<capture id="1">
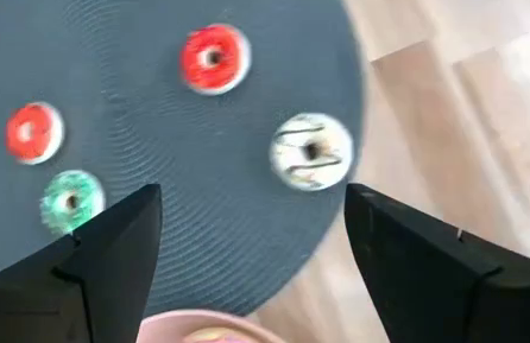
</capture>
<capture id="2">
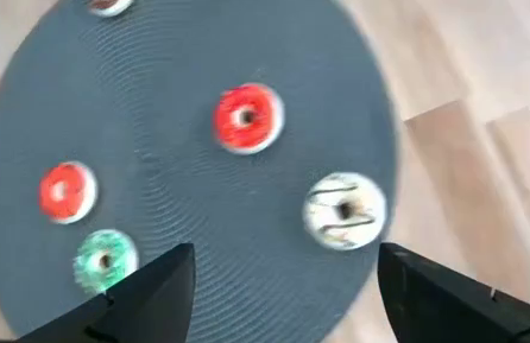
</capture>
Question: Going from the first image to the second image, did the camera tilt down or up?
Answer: Up.

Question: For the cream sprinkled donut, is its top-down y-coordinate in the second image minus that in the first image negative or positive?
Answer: Positive.

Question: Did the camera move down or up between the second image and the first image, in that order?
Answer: Down.

